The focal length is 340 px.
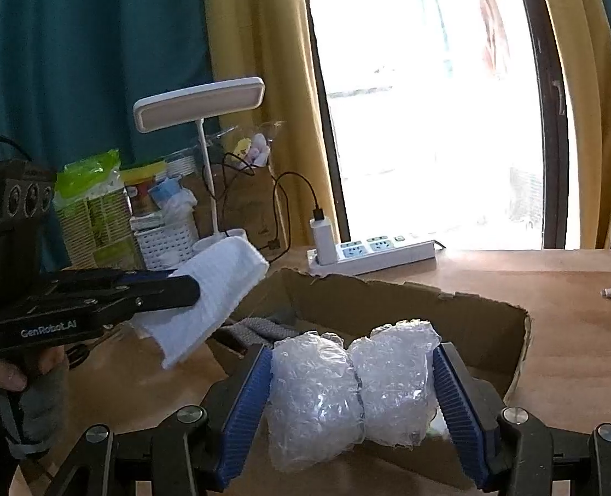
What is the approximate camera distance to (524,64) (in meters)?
1.127

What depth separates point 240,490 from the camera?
0.198 m

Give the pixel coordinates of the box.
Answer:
[400, 302]

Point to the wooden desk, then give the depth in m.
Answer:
(575, 395), 0.183 m

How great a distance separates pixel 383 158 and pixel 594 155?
1059mm

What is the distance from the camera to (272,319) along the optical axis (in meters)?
0.360

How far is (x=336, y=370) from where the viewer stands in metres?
0.114

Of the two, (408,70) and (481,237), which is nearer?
(408,70)

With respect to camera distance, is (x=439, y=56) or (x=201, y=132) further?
(x=439, y=56)

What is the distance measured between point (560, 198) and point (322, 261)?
3.481 feet

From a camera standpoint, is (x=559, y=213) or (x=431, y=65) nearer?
(x=559, y=213)

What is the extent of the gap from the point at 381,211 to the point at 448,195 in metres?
0.365

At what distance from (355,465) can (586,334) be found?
0.817 feet

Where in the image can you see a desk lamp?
(203, 110)

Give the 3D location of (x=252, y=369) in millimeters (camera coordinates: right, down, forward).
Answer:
(-18, 38, 101)

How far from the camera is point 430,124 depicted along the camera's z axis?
1.443 metres

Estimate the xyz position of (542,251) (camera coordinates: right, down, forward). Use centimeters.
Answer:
(34.5, 0.3, 40.6)

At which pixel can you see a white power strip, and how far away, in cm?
(372, 251), 48.3 cm

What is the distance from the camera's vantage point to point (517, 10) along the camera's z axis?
105.5cm

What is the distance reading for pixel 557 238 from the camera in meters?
1.041

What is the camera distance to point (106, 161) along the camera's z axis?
1.672ft
